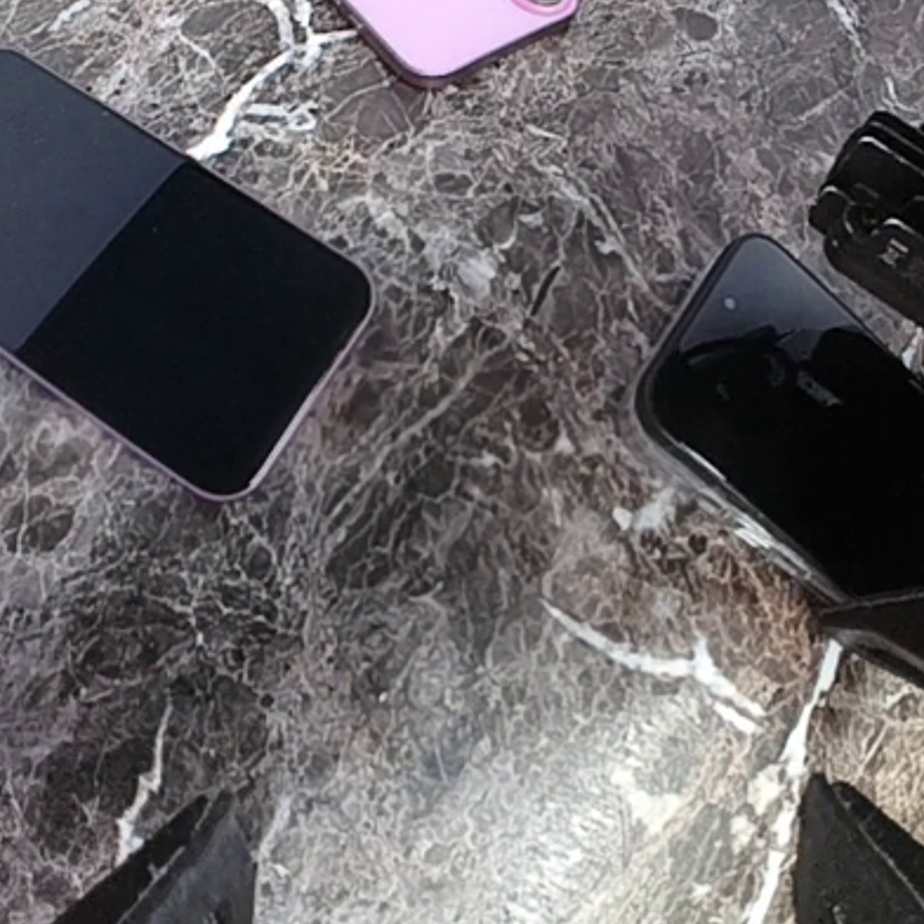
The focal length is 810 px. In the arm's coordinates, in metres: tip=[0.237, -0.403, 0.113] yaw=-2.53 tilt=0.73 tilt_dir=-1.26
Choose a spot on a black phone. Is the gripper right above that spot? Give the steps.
Black phone: at (144, 288)
Going straight down, the gripper lands at: (418, 743)
Offset right in the image ≈ -0.072 m
Offset up in the image ≈ 0.108 m
Image right, in the arm's axes = (cos(yaw), sin(yaw)) = (cos(-2.53), sin(-2.53)) = (-0.819, -0.574)
Image up, in the arm's axes = (-sin(yaw), cos(yaw)) = (0.574, -0.819)
Move = offset right · image right + offset up · image up = -0.072 · (-0.819, -0.574) + 0.108 · (0.574, -0.819) = (0.121, -0.047) m
Goal = tip + move = (0.237, -0.403) + (0.121, -0.047) = (0.358, -0.450) m
Length of the move = √(0.121² + (-0.047)²) = 0.130 m
Lined up (within 0.02 m)? 0.130 ≥ 0.02, so no
